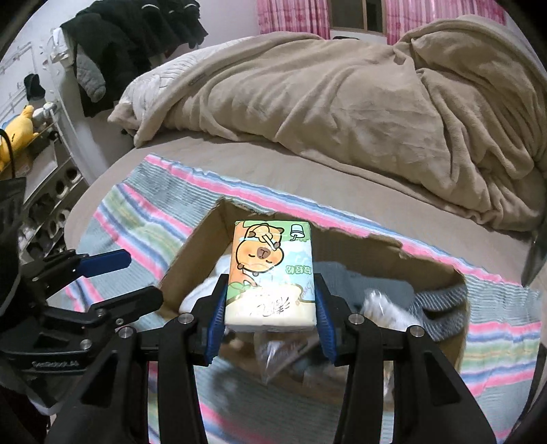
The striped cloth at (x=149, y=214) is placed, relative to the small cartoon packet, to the left in this shot.
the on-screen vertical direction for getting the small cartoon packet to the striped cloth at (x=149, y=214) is up
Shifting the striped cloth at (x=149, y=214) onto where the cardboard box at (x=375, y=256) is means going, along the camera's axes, 30 cm right, 4 cm down and 16 cm back.
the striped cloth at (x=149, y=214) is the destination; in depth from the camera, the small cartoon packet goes farther
